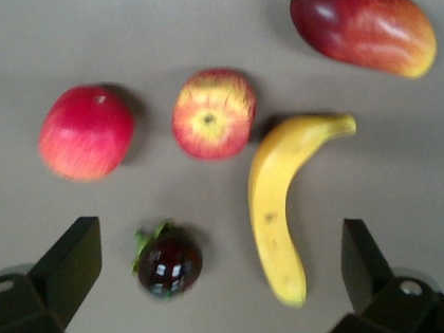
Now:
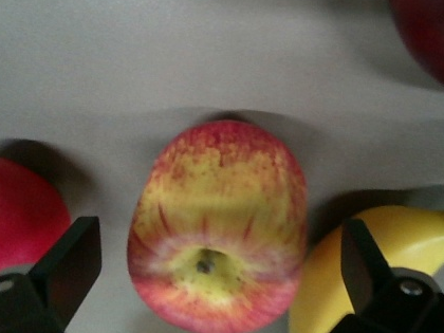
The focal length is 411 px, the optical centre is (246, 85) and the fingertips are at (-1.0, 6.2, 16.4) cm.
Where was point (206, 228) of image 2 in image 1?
[208, 101]
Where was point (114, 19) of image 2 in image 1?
[164, 20]
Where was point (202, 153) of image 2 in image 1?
[207, 76]
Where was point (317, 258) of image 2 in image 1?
[262, 141]
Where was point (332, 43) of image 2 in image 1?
[269, 35]
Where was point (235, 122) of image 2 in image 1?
[222, 69]
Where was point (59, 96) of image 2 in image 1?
[132, 59]
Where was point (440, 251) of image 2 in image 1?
[320, 136]
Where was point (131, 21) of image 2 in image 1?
[172, 21]
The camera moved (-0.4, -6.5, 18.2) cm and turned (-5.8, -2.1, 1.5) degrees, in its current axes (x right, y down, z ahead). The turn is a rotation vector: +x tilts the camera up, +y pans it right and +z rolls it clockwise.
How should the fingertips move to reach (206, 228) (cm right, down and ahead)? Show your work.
Match in image 1: (208, 101)
Lens distortion: small
Without the rotation = (208, 101) rotated by (5.8, 2.1, -1.5) degrees = (223, 60)
Disparity in y = 60 - 228 = -168 px
Pixels from centre = 60 - 85 = -25 px
Depth = (focal length * move down - pixels from centre * move ahead) / disparity = (411 * (-6.5) - (-25) * 18.2) / (-168) = (-2671.5 - (-455)) / (-168) = -2216.5 / (-168) = 13.2 cm
Right of the camera = (x - centre x) * depth / focal length = (206 - 246) * 13.2 / 411 = -1.3 cm
Down from the camera = (y - centre y) * depth / focal length = (228 - 85) * 13.2 / 411 = 4.6 cm
Offset = (right, down, depth) - fingertips = (-1.3, 4.6, 13.2) - (-1.0, 6.2, 16.4) = (-0.3, -1.6, -3.2) cm
Between the fingers? no
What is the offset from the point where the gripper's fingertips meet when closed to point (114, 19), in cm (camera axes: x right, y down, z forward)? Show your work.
Match in image 1: (164, 20)
Lens distortion: small
Without the rotation = (164, 20) rotated by (5.8, 2.1, -1.5) degrees = (176, -21)
Disparity in x = 176 - 114 = 62 px
Pixels from centre = 176 - 246 = -70 px
Depth = (focal length * move right - pixels from centre * move ahead) / disparity = (411 * (-0.4) - (-70) * 18.2) / 62 = (-164.4 - (-1274)) / 62 = 1109.6 / 62 = 17.9 cm
Right of the camera = (x - centre x) * depth / focal length = (114 - 246) * 17.9 / 411 = -5.7 cm
Down from the camera = (y - centre y) * depth / focal length = (19 - 85) * 17.9 / 411 = -2.9 cm
Offset = (right, down, depth) - fingertips = (-5.7, -2.9, 17.9) - (-1.0, 6.2, 16.4) = (-4.7, -9.1, 1.5) cm
Between the fingers? no
